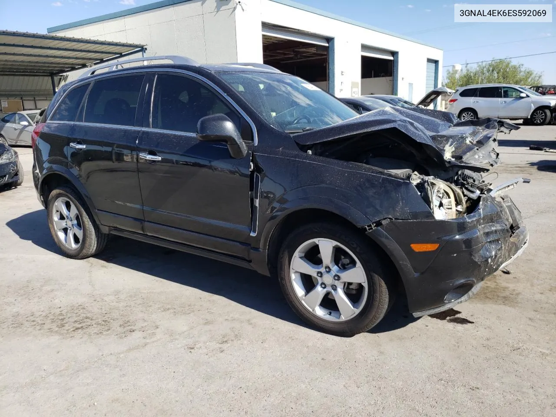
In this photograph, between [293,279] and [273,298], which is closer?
[293,279]

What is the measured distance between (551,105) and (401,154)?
2106 centimetres

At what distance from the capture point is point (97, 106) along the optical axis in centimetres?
456

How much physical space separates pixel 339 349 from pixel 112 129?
2.89 metres

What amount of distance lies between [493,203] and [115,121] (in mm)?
3370

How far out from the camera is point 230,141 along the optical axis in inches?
130

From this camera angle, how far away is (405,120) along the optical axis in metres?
3.23

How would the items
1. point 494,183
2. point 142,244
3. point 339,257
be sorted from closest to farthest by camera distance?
1. point 339,257
2. point 142,244
3. point 494,183

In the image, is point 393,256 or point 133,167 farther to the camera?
point 133,167

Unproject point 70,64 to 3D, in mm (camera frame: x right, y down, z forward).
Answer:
(-10126, -7037, 22016)

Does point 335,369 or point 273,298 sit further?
point 273,298

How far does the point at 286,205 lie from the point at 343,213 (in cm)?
44

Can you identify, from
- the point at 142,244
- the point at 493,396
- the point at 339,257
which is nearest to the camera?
the point at 493,396

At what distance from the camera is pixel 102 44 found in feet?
56.4

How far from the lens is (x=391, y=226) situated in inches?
112

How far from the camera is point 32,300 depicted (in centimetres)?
400

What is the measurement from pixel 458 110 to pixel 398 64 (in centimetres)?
923

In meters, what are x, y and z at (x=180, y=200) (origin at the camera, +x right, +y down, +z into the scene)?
(-0.83, -0.07, 3.81)

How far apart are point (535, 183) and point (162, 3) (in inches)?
595

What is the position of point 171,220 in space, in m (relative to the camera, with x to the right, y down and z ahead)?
(-0.92, 0.11, 3.92)

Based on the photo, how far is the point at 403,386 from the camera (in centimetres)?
265

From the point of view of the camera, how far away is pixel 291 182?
10.4 feet

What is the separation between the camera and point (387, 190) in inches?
113
